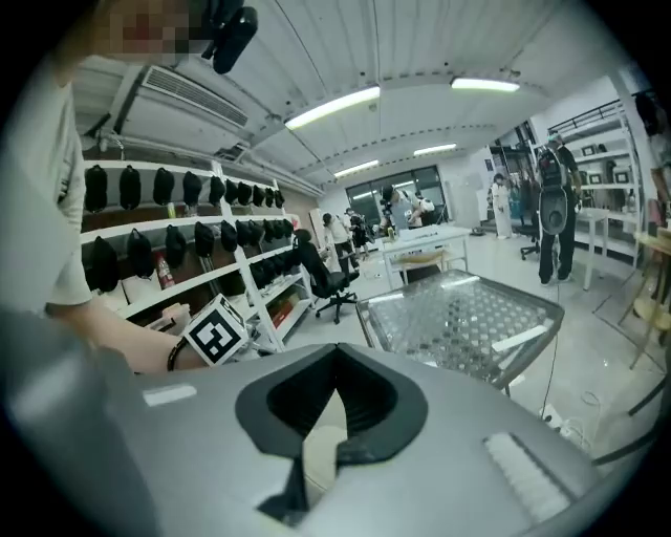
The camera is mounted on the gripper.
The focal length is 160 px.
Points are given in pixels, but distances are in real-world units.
The straight-line distance between pixel (319, 192) and pixel (388, 339) is 482 cm.
The straight-line distance between pixel (417, 135) and pixel (407, 199) is 259 cm.
The straight-line distance between pixel (295, 299) and pixel (267, 154) is 269 cm.
Of pixel (407, 199) and pixel (295, 299), the one in front from the camera's view is pixel (407, 199).
